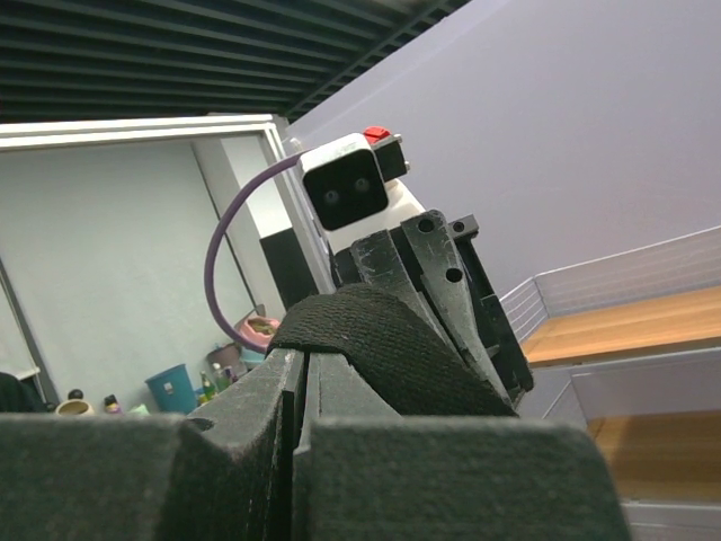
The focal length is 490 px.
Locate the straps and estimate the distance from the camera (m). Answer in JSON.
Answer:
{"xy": [385, 338], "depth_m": 0.129}

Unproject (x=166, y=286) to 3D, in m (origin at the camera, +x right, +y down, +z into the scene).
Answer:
(-1.330, 0.111, 3.259)

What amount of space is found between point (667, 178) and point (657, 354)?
0.255 meters

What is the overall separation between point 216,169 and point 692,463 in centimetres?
369.7

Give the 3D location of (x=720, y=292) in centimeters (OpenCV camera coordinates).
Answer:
(42.2, 2.6, 59.6)

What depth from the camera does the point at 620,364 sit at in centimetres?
72.0

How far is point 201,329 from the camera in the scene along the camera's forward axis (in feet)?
11.012

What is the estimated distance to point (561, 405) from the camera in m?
0.778

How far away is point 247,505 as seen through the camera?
0.053m

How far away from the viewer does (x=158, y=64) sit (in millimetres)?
2493

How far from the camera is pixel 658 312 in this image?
60.0 centimetres

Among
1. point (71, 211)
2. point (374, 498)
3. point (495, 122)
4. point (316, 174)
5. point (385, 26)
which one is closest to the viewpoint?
point (374, 498)

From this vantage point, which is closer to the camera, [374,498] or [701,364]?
[374,498]

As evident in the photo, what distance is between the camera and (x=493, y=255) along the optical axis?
0.798 m

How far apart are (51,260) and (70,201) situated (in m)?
0.422

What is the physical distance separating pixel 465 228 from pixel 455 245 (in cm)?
1.1

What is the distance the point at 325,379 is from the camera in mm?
95

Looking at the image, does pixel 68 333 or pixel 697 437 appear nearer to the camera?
pixel 697 437
